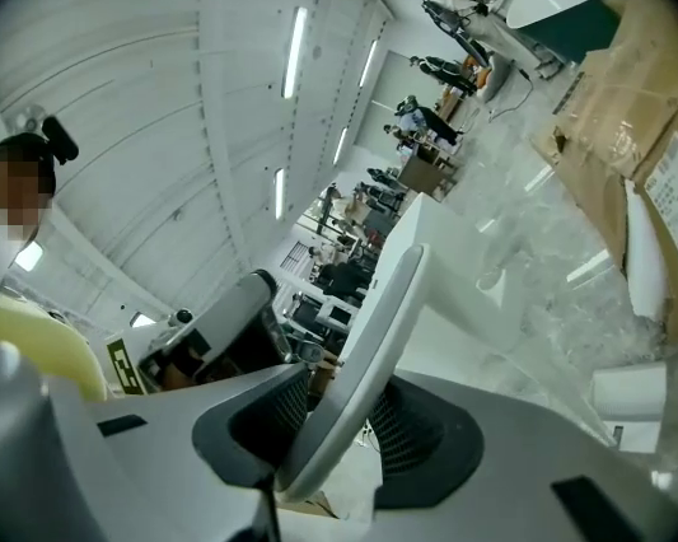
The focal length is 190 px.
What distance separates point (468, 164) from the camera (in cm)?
212.6

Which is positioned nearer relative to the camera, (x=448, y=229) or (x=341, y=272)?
(x=448, y=229)

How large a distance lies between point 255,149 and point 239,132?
1.593 feet

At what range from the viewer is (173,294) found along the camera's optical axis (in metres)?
2.307

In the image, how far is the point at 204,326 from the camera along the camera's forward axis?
0.117m

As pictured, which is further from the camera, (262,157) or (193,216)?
(262,157)

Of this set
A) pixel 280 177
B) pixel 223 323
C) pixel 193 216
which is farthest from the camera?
pixel 280 177

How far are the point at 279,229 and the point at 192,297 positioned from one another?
2.589 m

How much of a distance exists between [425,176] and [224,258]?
364.1 centimetres

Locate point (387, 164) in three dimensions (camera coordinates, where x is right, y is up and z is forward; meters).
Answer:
(1.269, 2.771, 4.576)

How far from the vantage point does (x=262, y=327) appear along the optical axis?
0.521ft

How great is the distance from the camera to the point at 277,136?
2.849m

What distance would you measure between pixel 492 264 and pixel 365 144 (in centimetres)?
470.6

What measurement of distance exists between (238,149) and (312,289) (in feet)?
9.997

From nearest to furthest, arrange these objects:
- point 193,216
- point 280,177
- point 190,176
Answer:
point 190,176
point 193,216
point 280,177

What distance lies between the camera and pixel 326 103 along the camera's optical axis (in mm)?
3448

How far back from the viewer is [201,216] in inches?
88.57

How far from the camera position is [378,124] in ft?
13.829

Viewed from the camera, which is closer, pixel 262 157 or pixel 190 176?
pixel 190 176

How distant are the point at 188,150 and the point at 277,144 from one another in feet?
5.942

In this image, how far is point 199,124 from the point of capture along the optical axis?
4.744 feet

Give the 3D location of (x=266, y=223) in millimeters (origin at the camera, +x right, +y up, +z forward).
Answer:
(-1650, 1092, 4147)

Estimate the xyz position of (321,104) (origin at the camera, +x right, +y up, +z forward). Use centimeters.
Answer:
(-36.1, 354.8, 334.1)
